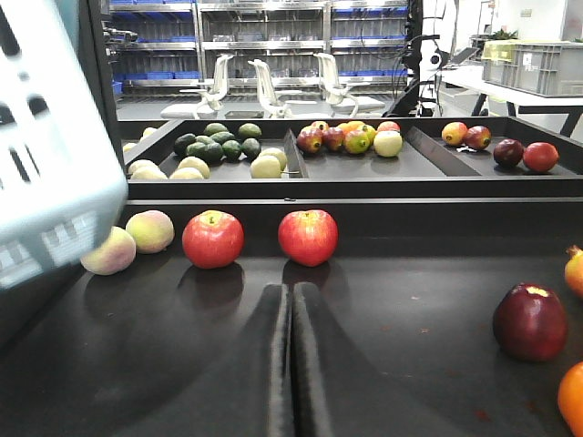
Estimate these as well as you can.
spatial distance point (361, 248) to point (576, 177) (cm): 48.1
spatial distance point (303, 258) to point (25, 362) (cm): 39.0
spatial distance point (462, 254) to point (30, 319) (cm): 66.8
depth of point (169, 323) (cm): 59.8
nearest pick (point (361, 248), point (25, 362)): point (25, 362)
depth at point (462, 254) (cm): 77.4
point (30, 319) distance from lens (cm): 61.4
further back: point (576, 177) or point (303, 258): point (576, 177)
